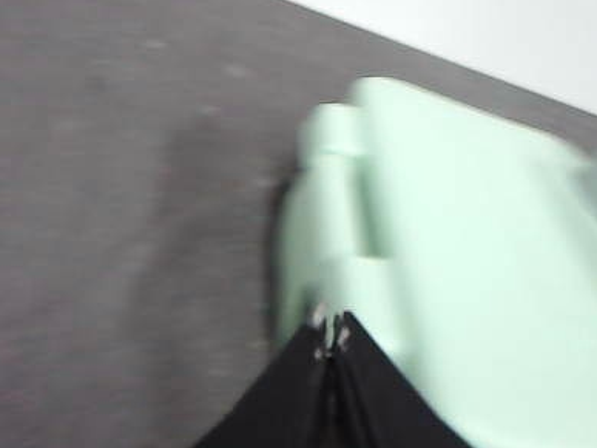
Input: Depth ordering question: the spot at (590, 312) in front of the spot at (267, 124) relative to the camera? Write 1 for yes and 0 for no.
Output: 1
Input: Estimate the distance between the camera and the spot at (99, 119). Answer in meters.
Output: 0.431
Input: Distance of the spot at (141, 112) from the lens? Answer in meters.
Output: 0.454
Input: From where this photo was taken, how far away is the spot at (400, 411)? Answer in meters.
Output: 0.088
